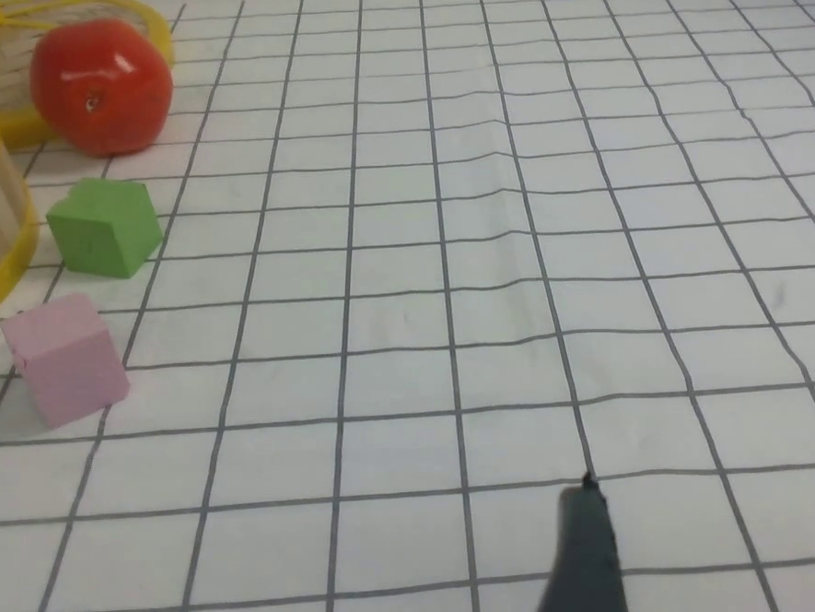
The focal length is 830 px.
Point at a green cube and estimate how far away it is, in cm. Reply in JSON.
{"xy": [104, 227], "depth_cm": 40.1}
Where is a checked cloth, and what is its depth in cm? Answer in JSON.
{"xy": [581, 231], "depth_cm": 44.0}
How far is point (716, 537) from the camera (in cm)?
30.0
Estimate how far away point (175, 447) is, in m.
0.339
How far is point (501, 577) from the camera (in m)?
0.291
